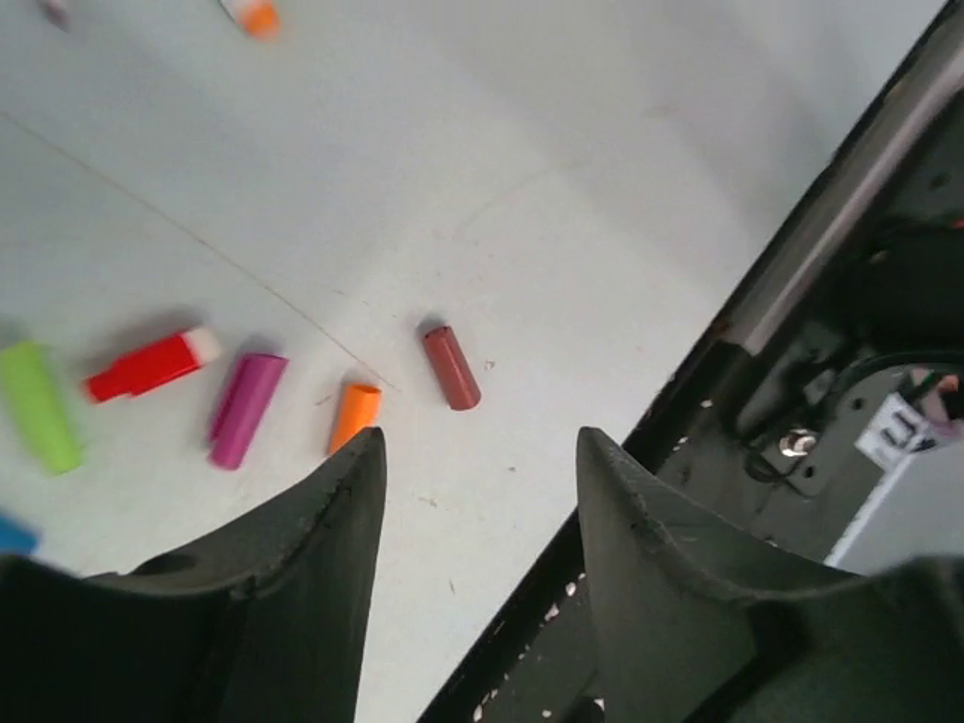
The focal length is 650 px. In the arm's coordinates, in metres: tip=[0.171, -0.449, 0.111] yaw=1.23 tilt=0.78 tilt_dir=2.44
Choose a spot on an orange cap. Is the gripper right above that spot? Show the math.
Orange cap: at (362, 395)
Going straight down, the gripper lands at: (397, 371)
Error right in the picture ≈ -0.014 m
Error up in the picture ≈ -0.006 m
Picture right, in the arm's axes = (cos(yaw), sin(yaw)) = (cos(1.23), sin(1.23)) = (0.334, 0.942)
Picture up, in the arm's axes = (-sin(yaw), cos(yaw)) = (-0.942, 0.334)
Move = error right × picture right + error up × picture up = -0.014 × (0.334, 0.942) + (-0.006) × (-0.942, 0.334) = (0.001, -0.015) m
Goal = tip + move = (0.171, -0.449) + (0.001, -0.015) = (0.172, -0.464) m
Distance to move = √(0.001² + (-0.015)²) = 0.015 m
Lined up (within 0.02 m)? 0.015 < 0.02, so yes
